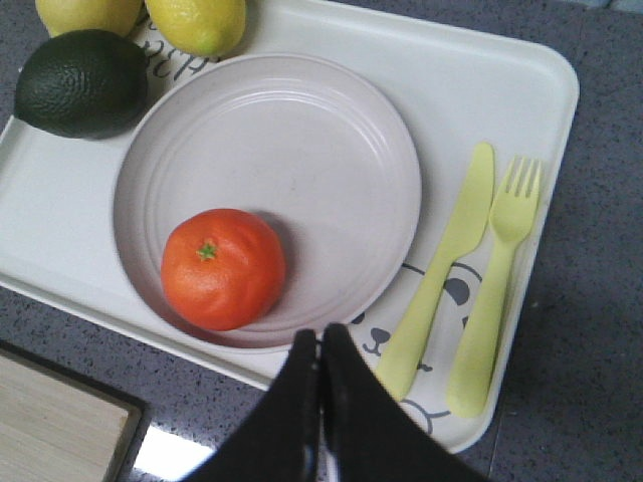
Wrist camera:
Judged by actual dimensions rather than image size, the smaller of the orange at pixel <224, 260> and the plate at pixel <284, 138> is the orange.
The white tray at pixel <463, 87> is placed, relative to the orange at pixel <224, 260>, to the right in this shot.
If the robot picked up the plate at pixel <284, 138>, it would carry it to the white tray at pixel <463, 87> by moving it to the right in the frame.
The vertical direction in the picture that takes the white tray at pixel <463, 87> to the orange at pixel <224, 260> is down.
